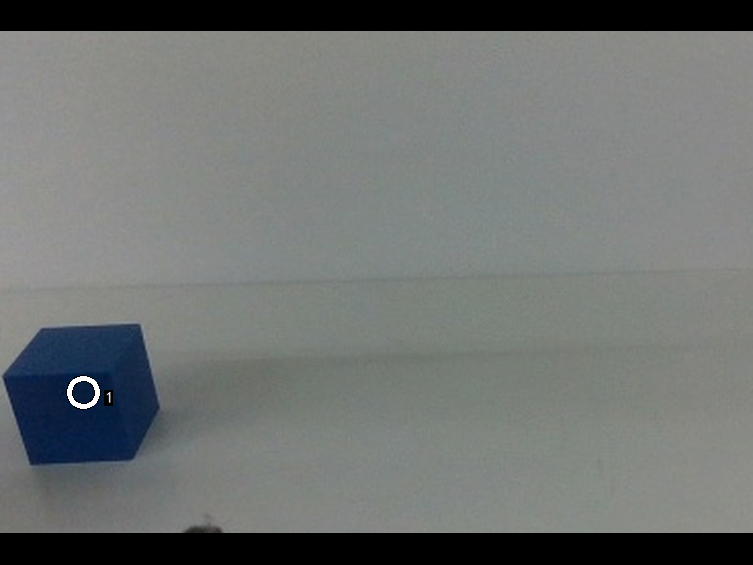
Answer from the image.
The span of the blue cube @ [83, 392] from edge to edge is 68 mm.
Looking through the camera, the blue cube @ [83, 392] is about 438 mm away.
